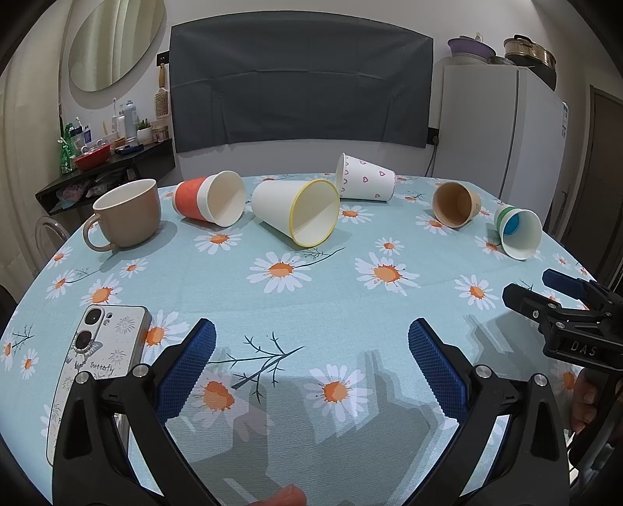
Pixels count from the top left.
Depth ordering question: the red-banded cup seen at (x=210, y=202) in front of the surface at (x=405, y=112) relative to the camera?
yes
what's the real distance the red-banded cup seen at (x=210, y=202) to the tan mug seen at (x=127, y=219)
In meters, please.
0.111
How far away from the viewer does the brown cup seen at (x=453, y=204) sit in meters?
0.348
